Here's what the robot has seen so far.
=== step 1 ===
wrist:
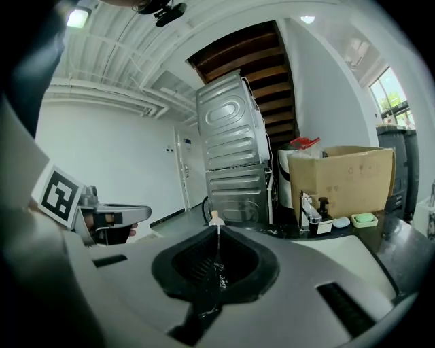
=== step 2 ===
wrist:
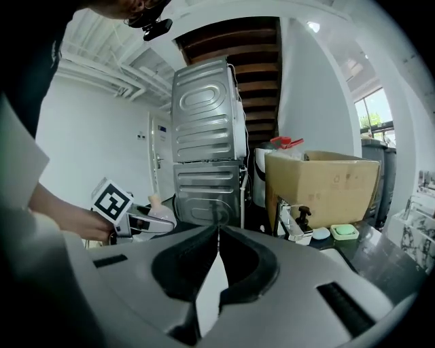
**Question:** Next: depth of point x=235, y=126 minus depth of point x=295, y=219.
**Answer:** 33 cm

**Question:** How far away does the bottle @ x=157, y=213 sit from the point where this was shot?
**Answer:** 24 cm

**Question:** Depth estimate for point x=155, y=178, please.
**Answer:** 209 cm

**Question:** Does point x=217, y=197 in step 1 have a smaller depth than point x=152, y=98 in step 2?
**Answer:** Yes

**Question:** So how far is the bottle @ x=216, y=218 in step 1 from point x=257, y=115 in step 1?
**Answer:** 83 cm

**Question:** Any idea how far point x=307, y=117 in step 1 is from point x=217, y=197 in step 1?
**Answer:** 186 cm

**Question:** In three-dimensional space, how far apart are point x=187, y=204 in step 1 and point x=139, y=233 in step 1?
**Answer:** 124 cm

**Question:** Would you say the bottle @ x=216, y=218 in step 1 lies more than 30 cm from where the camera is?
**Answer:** Yes

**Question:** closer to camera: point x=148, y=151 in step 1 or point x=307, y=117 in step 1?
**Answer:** Point x=307, y=117 in step 1

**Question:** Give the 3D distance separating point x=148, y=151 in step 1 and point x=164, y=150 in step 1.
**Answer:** 36 cm

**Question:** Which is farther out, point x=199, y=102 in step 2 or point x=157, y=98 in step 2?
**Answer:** Point x=157, y=98 in step 2

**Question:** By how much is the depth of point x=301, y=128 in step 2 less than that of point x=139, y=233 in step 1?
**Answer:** 34 cm

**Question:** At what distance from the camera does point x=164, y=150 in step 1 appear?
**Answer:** 207 cm

